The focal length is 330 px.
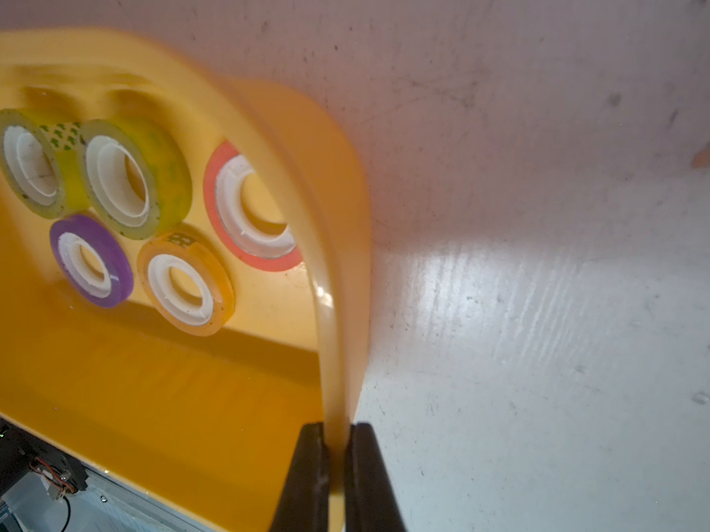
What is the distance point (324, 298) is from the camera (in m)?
0.075

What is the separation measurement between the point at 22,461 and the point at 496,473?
21.47 inches

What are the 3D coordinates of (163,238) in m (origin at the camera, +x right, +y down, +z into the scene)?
(-0.096, -0.013, 0.163)

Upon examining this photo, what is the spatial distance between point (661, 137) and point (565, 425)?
0.105 metres

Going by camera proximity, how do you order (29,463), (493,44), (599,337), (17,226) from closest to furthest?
(493,44) < (599,337) < (17,226) < (29,463)

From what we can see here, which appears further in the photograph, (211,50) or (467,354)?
(467,354)

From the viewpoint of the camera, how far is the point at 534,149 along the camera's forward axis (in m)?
0.100

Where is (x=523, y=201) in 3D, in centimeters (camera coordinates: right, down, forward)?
(5.4, -1.9, 10.8)

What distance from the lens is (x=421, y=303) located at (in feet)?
0.450

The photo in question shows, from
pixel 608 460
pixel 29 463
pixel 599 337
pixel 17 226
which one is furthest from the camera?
pixel 29 463

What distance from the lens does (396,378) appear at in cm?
16.0

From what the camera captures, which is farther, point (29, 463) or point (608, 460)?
point (29, 463)

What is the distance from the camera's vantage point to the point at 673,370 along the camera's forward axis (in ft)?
0.379

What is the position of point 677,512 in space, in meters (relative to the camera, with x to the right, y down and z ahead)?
(0.129, 0.092, 0.140)

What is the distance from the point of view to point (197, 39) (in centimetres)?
11.9

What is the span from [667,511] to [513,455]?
58mm

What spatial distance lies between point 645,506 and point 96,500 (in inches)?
21.79

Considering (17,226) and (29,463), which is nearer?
(17,226)

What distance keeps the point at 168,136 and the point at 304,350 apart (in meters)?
0.114

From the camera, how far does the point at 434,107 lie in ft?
0.341

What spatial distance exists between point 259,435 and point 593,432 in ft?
0.467

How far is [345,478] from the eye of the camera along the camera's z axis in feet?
0.244

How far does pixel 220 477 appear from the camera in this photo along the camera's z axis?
14.7cm
